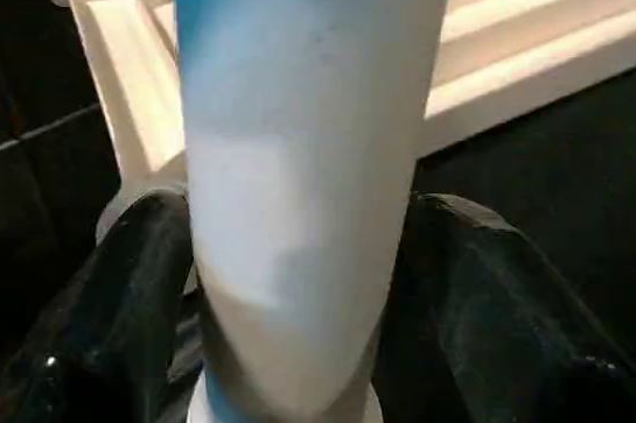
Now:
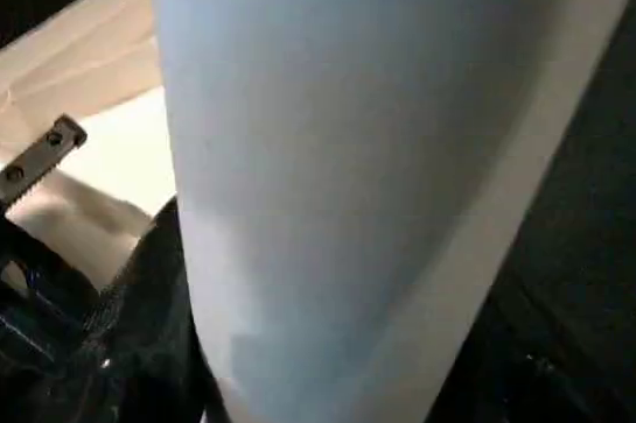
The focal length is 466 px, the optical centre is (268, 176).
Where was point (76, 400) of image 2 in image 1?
on the gripper
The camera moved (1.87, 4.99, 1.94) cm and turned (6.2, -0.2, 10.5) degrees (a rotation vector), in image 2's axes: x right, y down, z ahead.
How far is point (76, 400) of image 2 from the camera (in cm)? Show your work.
Match in image 1: it moves with the camera, so can't triangulate
Depth by eye ≈ 5.9 cm
